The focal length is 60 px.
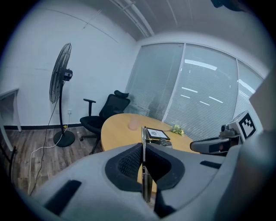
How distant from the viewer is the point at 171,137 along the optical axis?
1.866 feet

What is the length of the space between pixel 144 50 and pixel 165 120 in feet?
5.566

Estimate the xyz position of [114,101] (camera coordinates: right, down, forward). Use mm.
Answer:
(-520, -189, 1292)

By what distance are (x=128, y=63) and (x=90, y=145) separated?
195.5 centimetres

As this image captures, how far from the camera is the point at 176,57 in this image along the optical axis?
90.5 centimetres

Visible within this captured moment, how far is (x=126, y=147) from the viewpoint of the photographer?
89 mm

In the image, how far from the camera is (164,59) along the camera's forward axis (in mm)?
1032

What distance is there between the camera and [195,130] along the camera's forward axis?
2.488 ft

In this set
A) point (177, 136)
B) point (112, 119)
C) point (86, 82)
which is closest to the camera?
point (112, 119)

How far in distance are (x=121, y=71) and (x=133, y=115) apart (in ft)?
3.911

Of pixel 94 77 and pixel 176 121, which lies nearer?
pixel 176 121

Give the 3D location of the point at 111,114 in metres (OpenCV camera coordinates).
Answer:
(-0.521, 0.081, 1.170)

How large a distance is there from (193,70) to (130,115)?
1.202 meters

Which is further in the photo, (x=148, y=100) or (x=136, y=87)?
(x=136, y=87)

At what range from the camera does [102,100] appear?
4.404 feet

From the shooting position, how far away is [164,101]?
104.5 centimetres

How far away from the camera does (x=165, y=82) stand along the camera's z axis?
1.040 meters
